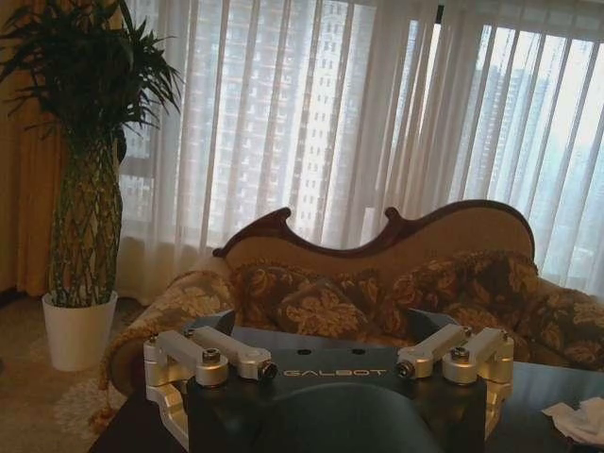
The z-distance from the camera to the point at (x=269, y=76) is 2.39 m.
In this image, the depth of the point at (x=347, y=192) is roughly 2.52 m.
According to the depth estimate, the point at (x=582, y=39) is 2.42 m from the camera.
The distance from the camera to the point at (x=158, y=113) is 2.41 m.
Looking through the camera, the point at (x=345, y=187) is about 2.51 m away.
